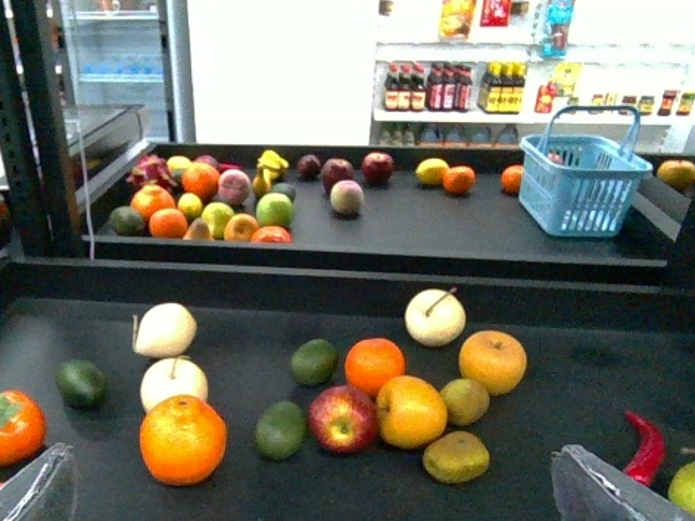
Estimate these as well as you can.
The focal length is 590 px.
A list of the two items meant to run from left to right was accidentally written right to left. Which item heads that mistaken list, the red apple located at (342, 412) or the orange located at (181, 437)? the red apple
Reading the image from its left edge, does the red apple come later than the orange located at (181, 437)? yes
